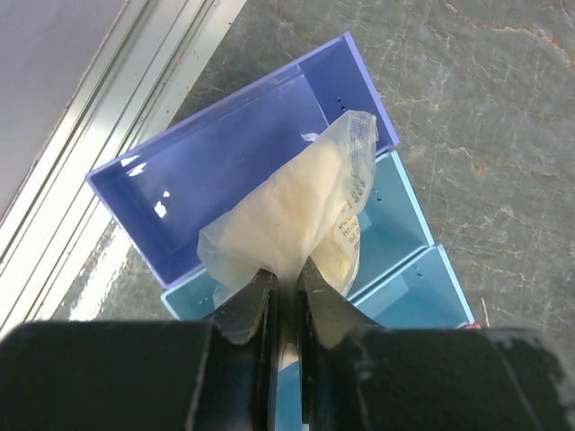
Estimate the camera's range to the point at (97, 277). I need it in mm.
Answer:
About 252mm.
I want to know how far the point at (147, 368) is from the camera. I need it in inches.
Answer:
About 1.3in.
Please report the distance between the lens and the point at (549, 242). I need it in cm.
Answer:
About 38.6cm.
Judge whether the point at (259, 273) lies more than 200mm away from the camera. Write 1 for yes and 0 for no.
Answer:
0
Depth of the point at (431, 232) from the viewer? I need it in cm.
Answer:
About 33.5cm.
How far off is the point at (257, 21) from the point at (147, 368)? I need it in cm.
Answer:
About 27.8cm.
